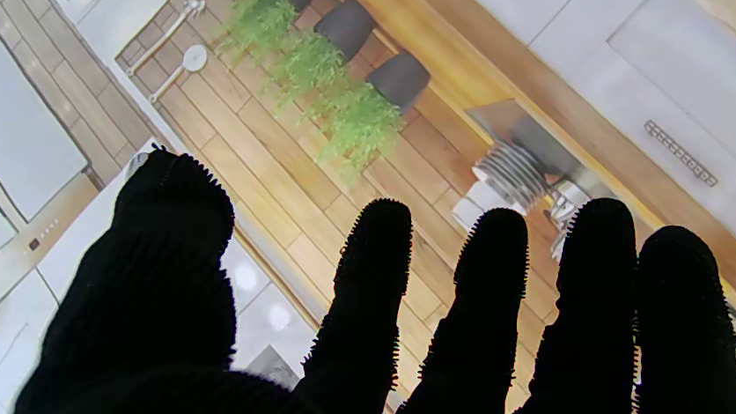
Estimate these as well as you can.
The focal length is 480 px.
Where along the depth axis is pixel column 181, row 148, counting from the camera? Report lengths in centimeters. approximately 54.7 centimeters
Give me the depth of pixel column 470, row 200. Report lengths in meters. approximately 0.429 meters
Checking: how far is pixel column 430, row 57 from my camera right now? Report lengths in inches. approximately 18.4 inches
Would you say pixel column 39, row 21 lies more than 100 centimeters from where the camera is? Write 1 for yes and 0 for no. 0
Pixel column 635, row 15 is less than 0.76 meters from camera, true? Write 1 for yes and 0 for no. 1
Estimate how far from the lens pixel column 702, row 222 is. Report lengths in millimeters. approximately 384 millimeters
